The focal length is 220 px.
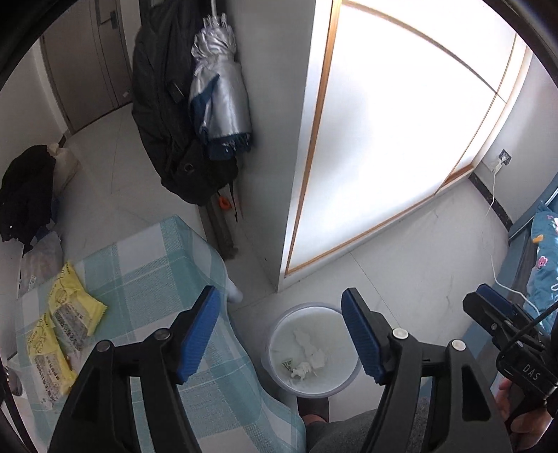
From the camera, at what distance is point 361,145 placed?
0.274m

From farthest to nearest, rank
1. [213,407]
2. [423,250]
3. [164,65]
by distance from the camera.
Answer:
[423,250], [164,65], [213,407]

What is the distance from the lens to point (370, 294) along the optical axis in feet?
2.183

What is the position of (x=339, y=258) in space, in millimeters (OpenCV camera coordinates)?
(209, 111, 735)

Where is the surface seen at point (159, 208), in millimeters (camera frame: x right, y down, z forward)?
(-502, -82, 822)

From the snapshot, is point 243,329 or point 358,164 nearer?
point 358,164

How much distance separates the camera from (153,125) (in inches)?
11.03

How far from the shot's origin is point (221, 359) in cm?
18.7

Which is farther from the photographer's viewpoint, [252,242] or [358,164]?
[252,242]

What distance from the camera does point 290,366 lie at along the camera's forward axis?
516 millimetres

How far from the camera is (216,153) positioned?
1.025 ft

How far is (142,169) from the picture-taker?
957mm

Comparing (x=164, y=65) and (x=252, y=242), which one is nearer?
(x=164, y=65)

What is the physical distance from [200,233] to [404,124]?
709 millimetres

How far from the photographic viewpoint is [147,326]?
19.8cm

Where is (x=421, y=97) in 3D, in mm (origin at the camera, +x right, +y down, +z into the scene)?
(219, -203, 239)

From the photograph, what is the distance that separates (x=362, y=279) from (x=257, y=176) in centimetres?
52.4

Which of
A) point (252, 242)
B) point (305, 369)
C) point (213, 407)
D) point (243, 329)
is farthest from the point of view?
point (252, 242)

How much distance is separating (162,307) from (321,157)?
25.8cm

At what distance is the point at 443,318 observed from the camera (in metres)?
0.609

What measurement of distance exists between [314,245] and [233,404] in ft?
1.257

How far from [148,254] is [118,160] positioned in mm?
1197

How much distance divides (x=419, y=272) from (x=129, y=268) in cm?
90.0
